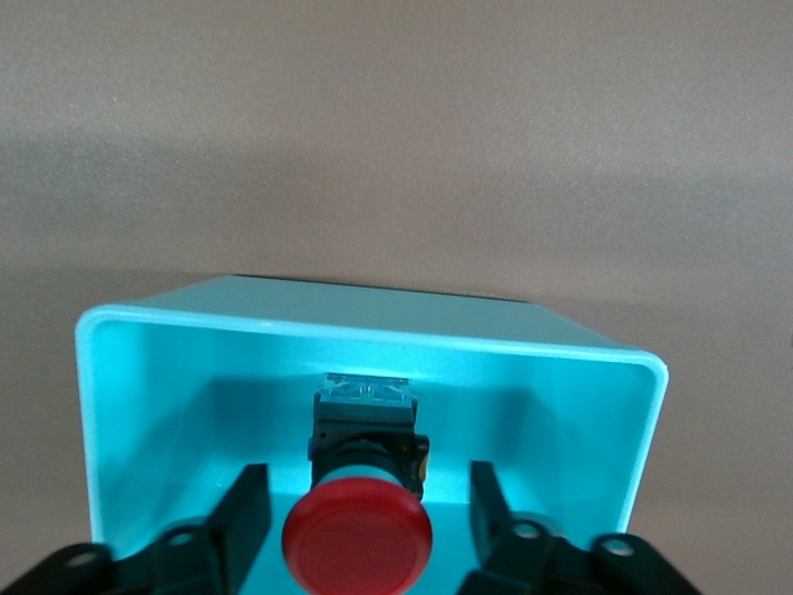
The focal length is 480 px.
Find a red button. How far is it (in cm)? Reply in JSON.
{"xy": [357, 531], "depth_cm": 11.5}
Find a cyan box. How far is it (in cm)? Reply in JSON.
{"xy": [372, 341], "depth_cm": 11.7}
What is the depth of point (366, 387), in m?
0.17
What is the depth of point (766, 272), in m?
0.19
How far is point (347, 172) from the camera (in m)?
0.17
